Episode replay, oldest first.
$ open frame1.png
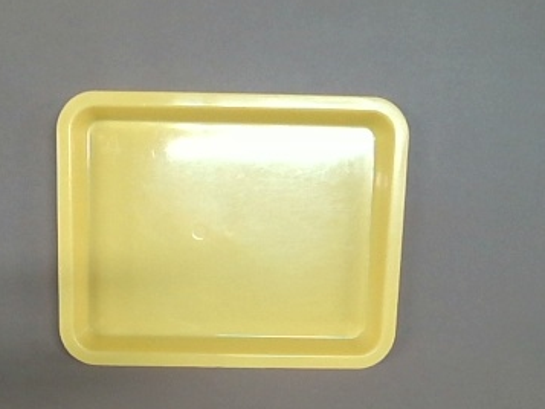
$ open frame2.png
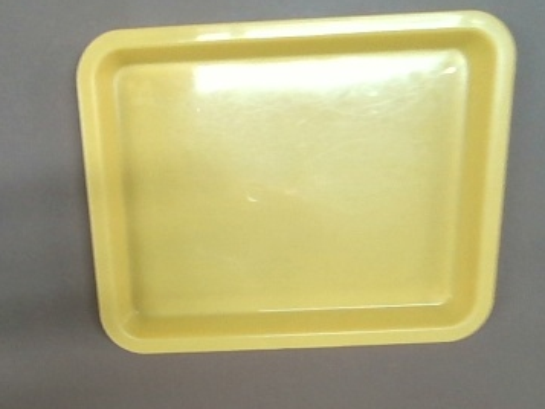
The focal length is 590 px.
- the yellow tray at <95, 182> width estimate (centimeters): 33.6
